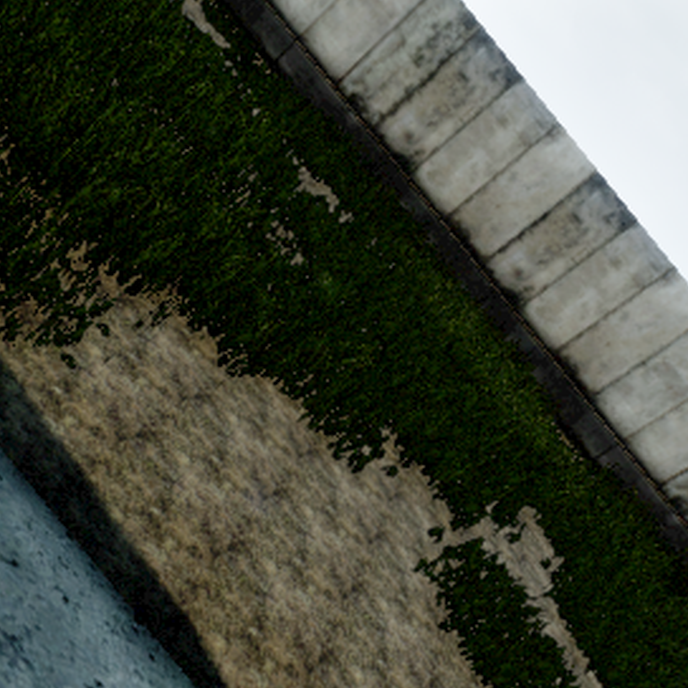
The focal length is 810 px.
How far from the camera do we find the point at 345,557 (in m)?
6.69

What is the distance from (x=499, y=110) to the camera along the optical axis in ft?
55.3

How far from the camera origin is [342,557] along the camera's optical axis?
6659 millimetres

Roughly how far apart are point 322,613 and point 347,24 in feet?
46.6

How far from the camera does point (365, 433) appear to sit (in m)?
8.42

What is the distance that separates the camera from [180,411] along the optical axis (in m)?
6.11

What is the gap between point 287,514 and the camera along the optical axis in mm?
6386

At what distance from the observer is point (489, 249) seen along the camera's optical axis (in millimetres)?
17452

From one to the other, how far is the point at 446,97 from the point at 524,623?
11700mm

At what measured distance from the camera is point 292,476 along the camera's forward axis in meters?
6.85

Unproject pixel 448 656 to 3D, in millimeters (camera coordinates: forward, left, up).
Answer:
(7048, -914, -2751)

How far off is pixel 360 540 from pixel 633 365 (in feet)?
38.7

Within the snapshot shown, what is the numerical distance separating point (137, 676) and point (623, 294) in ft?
49.1

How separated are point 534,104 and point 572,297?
13.0ft

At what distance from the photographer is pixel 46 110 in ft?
22.1

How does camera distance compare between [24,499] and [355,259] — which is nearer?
[24,499]

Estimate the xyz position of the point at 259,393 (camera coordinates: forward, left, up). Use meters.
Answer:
(7.37, 0.78, -0.46)

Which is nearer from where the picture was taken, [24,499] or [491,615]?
[24,499]

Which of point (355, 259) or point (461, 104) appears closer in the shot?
point (355, 259)

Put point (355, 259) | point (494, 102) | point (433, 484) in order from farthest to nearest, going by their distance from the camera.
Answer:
1. point (494, 102)
2. point (355, 259)
3. point (433, 484)

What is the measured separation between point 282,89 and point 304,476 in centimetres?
1007

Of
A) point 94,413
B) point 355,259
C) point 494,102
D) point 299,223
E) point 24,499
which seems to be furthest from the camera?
point 494,102

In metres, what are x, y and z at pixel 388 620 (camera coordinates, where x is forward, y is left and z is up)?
(6.59, -0.36, -2.29)
